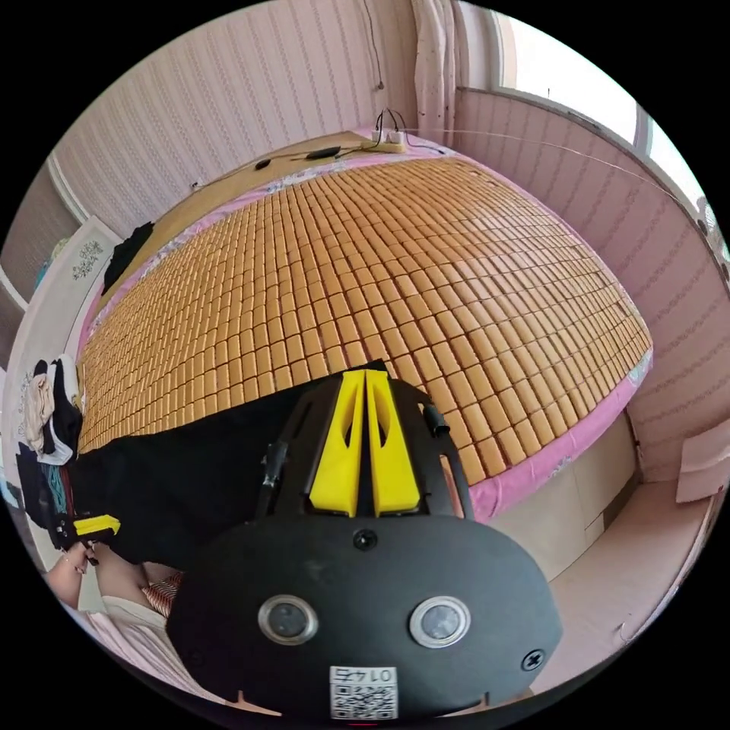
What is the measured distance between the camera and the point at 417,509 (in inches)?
2.24

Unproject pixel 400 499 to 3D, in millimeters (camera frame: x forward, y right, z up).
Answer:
(59, 11, -40)

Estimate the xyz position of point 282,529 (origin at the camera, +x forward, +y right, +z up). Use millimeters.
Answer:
(44, -21, -42)

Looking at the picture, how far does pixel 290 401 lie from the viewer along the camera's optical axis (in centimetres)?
21.8

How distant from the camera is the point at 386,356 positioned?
22.7 cm

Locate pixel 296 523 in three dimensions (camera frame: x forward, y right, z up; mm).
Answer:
(46, -18, -40)

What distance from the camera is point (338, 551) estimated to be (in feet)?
0.133

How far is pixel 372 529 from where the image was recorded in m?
0.045

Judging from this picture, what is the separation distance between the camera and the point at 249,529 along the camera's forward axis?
4.3 cm

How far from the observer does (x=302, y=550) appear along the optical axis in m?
0.040

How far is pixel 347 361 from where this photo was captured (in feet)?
0.760

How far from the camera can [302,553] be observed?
0.039 meters
